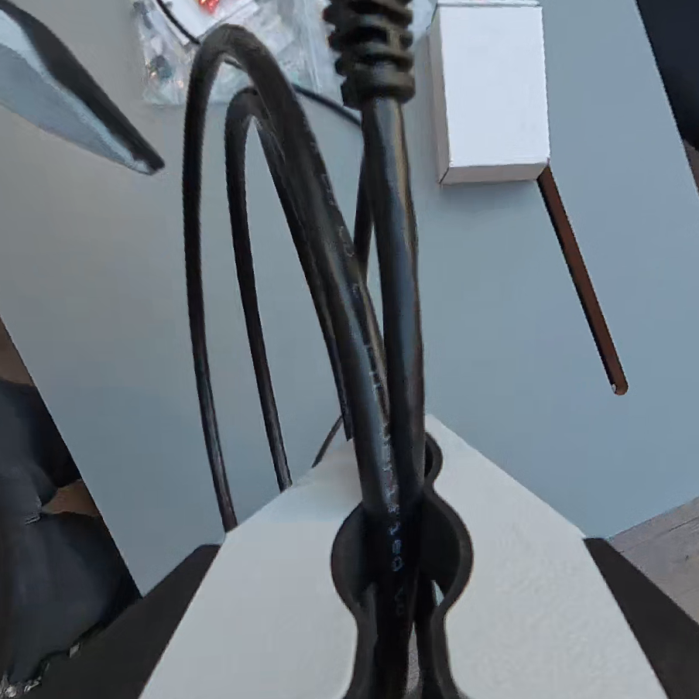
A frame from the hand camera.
Operator: Camera-to-spot at x=104, y=655 range?
A) 75 mm
B) 329 mm
C) 157 mm
Robot: A)
Operator: How far from the camera would you say the spot at x=444, y=74 is?
A) 682 mm
B) 177 mm
C) 347 mm
Robot: A)
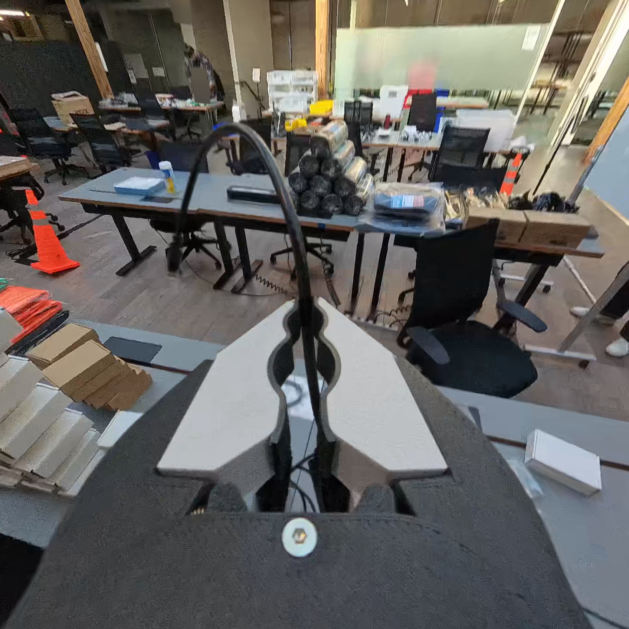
Operator: Camera-to-spot at x=423, y=232 range?
A) 4491 mm
B) 2775 mm
C) 1059 mm
D) 1714 mm
Robot: D)
Operator: How far from the camera would you say the spot at x=22, y=193 is?
A) 2974 mm
B) 4765 mm
Robot: A)
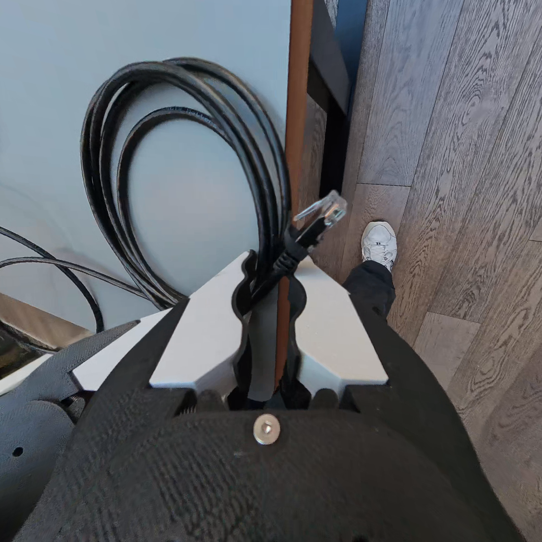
Operator: Camera-to-spot at x=325, y=96 range?
A) 85 mm
B) 153 mm
C) 275 mm
D) 496 mm
Robot: D)
Operator: How far from the camera would you say the spot at x=406, y=209 is?
A) 1377 mm
B) 750 mm
C) 409 mm
D) 223 mm
Robot: B)
